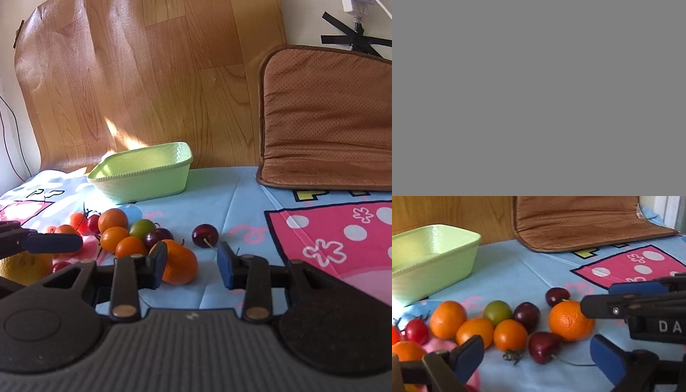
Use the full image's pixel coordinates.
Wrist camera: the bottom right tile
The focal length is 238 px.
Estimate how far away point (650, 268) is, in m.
0.343
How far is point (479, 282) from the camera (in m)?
0.312
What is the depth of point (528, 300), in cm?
27.5
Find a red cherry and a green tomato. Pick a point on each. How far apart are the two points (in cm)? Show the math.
Red cherry: pixel (542, 347), depth ≈ 18.5 cm
Green tomato: pixel (498, 312), depth ≈ 21.7 cm
Offset across the image ≈ 4.8 cm
Depth offset = 21.7 - 18.5 = 3.2 cm
Distance = sqrt(offset across the image^2 + depth offset^2) = sqrt(4.8^2 + 3.2^2) = 5.8 cm
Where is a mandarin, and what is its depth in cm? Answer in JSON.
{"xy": [571, 325], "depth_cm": 19.3}
